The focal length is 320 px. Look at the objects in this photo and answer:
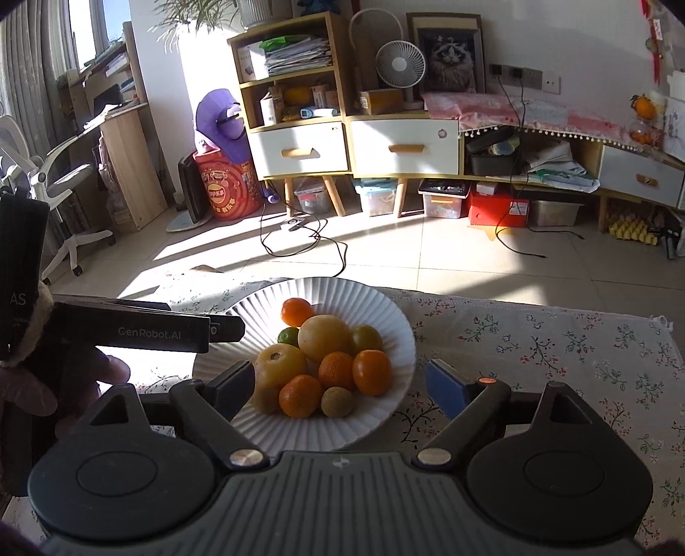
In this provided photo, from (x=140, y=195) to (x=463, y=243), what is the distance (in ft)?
5.513

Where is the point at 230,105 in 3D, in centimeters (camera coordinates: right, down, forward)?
(-44.8, -75.9, 109.2)

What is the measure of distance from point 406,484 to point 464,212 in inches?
48.12

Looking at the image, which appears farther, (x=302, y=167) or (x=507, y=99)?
(x=302, y=167)

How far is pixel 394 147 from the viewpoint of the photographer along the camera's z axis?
3.211ft

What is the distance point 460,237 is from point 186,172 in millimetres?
1136

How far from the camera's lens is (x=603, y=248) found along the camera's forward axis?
2.875ft

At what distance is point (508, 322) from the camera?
1.044 feet

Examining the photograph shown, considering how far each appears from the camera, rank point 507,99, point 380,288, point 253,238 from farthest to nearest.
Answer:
point 253,238 > point 507,99 > point 380,288

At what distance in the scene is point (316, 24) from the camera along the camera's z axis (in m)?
0.775

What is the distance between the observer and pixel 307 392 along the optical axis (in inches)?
9.45

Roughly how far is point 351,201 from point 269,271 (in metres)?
0.476

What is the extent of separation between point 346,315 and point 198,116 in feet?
3.735

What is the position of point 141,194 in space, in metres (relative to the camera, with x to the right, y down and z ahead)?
(-1.137, -0.555, 1.522)

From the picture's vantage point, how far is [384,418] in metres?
0.219

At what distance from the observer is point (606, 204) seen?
86.7 cm

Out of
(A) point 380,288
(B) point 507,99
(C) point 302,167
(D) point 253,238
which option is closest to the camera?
(A) point 380,288

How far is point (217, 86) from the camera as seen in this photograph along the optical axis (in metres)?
1.181

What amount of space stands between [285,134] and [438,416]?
106.4 cm

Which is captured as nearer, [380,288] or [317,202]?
[380,288]

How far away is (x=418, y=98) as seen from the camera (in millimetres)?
981

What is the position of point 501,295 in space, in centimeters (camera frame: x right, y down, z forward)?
(44.0, 1.3, 79.1)

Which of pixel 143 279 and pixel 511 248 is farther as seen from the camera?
pixel 143 279
